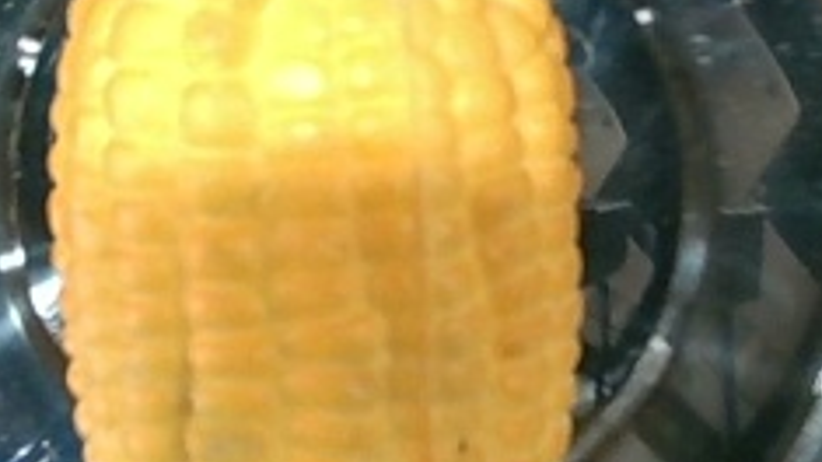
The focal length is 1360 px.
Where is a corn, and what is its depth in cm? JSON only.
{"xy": [309, 120], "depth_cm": 11.0}
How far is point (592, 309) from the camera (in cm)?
19.2
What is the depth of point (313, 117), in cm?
11.0
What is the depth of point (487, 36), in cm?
11.9
